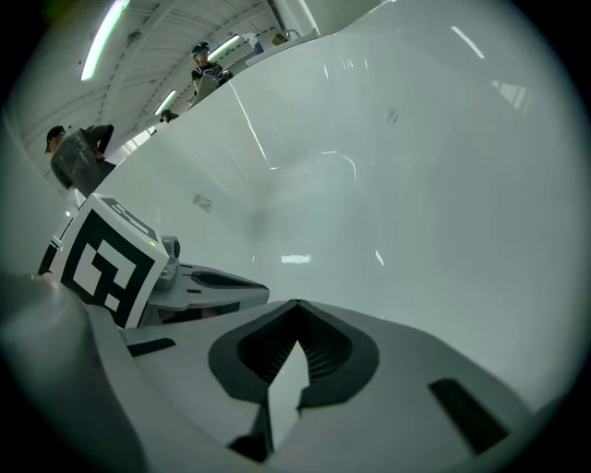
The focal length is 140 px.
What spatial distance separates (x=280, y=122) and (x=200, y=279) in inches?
27.84

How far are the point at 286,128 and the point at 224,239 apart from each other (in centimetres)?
56.3

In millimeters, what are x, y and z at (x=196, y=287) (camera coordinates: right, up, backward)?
(-87, -47, -100)

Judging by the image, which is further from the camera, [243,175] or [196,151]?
[243,175]

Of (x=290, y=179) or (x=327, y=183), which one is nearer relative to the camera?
(x=327, y=183)

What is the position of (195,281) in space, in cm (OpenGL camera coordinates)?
(-9.5, -4.4, -11.0)

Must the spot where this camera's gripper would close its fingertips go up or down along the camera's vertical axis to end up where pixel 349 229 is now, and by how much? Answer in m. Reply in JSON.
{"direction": "up", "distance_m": 0.063}

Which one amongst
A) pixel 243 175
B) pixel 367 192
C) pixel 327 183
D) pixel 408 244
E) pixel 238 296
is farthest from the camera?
pixel 243 175

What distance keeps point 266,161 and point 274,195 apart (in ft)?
0.737

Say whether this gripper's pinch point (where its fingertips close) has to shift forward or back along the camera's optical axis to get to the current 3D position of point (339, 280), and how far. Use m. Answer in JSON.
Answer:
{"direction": "forward", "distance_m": 0.174}

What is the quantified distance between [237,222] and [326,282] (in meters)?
0.335

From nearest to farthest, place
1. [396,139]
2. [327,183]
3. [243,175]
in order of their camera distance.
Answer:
[396,139]
[327,183]
[243,175]

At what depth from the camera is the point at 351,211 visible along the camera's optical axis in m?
0.356

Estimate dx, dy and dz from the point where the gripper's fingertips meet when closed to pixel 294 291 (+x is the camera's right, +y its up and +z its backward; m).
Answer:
(0.000, -0.082, -0.204)

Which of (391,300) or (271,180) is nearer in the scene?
(391,300)

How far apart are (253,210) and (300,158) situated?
339 mm

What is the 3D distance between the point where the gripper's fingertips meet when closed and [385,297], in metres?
0.214

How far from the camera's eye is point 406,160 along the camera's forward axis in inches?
7.34

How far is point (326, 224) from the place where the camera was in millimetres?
372

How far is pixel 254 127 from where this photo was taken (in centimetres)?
54.9

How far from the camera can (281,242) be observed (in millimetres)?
405

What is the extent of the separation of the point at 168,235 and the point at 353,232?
0.434 m

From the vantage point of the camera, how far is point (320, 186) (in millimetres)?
467

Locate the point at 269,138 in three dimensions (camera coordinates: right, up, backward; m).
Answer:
(-0.134, 0.458, -0.586)

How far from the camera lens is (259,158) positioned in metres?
0.606

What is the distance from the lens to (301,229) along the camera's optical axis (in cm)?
39.9

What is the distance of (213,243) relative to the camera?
347 mm
